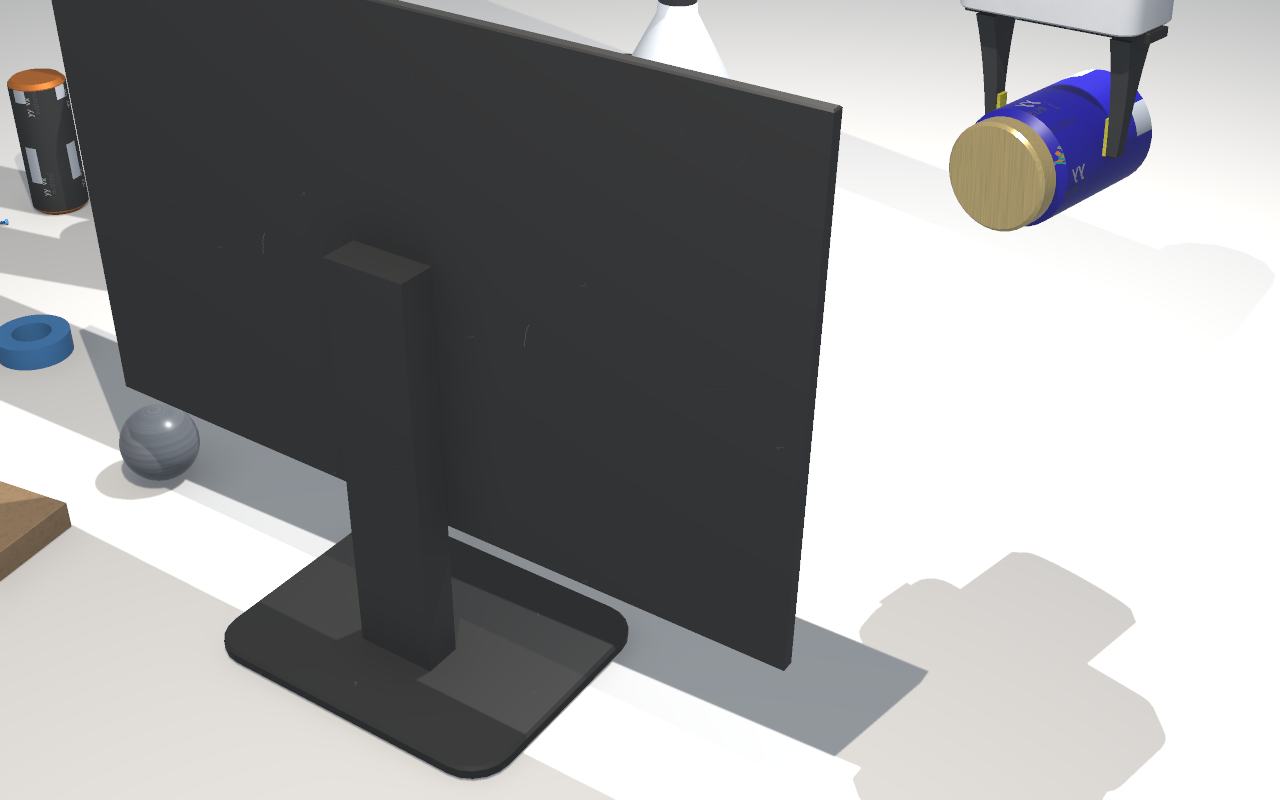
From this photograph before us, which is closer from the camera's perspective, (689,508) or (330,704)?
(689,508)

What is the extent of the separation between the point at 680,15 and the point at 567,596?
0.451 meters

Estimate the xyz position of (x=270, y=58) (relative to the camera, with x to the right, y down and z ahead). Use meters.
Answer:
(-0.197, -0.182, 0.810)

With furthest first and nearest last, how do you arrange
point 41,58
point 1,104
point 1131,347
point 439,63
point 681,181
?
point 41,58 → point 1,104 → point 1131,347 → point 439,63 → point 681,181

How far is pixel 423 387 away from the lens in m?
0.839

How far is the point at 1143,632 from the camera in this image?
0.995m

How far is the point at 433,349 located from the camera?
2.743 ft

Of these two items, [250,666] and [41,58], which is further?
[41,58]

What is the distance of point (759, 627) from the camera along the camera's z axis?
2.621 feet

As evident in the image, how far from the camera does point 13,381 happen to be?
1234mm

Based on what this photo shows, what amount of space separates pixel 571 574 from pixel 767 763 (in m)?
0.163

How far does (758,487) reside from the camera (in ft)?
2.476

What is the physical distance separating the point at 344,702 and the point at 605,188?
1.238 ft

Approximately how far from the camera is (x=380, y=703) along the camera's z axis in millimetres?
913

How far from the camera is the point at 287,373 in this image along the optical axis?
926 millimetres

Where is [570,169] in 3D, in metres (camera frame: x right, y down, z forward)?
(-0.033, -0.111, 0.730)

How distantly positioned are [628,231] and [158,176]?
13.40 inches
